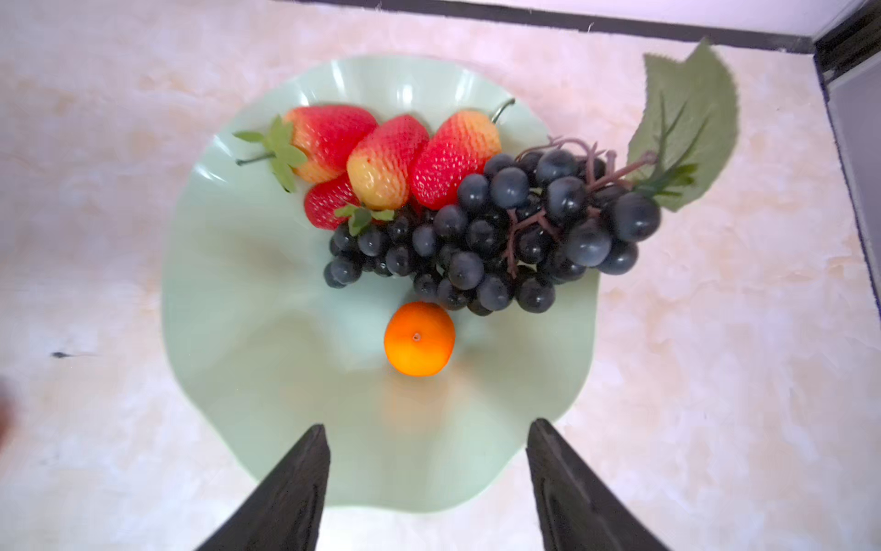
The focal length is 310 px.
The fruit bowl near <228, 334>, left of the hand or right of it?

For the fruit bowl near <228, 334>, it's left.

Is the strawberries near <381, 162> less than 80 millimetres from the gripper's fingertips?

Nope.

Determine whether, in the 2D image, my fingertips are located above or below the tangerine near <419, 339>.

The fingertips appear below the tangerine near <419, 339> in the 2D image.

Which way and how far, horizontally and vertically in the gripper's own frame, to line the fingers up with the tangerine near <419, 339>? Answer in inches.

Move 0.1 inches left and 1.2 inches down.

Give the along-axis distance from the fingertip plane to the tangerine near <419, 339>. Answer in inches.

About 3.1 inches along the axis.

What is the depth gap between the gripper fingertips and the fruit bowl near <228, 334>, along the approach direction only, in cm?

That'd be 7.0 centimetres.

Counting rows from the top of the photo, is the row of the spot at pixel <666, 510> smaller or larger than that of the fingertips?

The row number is larger for the spot at pixel <666, 510>.

